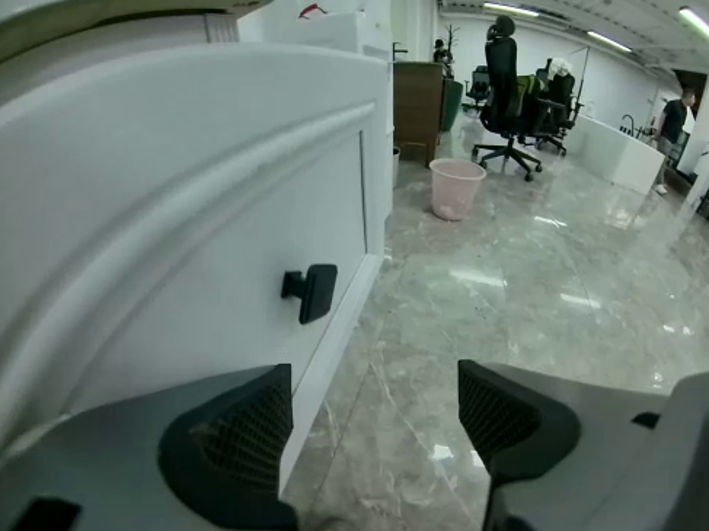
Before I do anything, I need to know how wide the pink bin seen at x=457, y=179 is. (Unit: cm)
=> 21.6 cm
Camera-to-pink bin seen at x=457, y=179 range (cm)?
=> 92.6 cm
